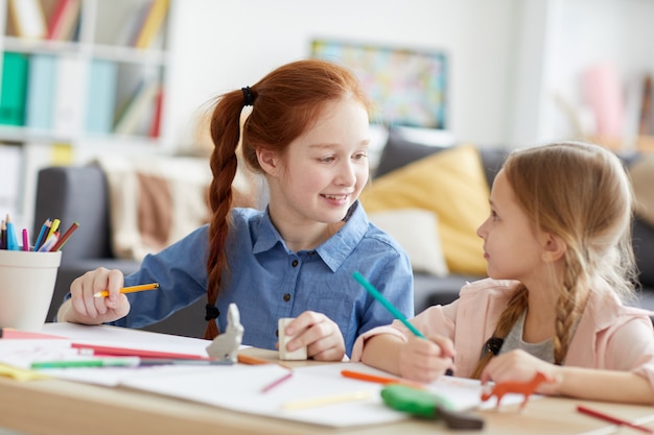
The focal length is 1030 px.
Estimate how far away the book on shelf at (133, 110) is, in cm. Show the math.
Endpoints: (155, 80), (122, 134)
Physical size ~ 26.5 cm
Size in the image = sqrt((155 - 122)**2 + (134 - 80)**2) = 63 px
Distance = focal length * physical size / size in the image = 1030 * 26.5 / 63 = 433.3 cm
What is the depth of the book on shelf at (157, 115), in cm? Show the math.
Endpoints: (160, 87), (154, 138)
Physical size ~ 21.4 cm
Size in the image = sqrt((160 - 154)**2 + (138 - 87)**2) = 51 px
Distance = focal length * physical size / size in the image = 1030 * 21.4 / 51 = 432.2 cm
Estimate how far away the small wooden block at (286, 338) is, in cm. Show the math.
Endpoints: (292, 318), (292, 360)
Physical size ~ 4.6 cm
Size in the image = 360 - 318 = 42 px
Distance = focal length * physical size / size in the image = 1030 * 4.6 / 42 = 112.8 cm
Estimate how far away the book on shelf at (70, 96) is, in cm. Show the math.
Endpoints: (72, 57), (67, 134)
Physical size ~ 31.2 cm
Size in the image = sqrt((72 - 67)**2 + (134 - 57)**2) = 77 px
Distance = focal length * physical size / size in the image = 1030 * 31.2 / 77 = 417.4 cm
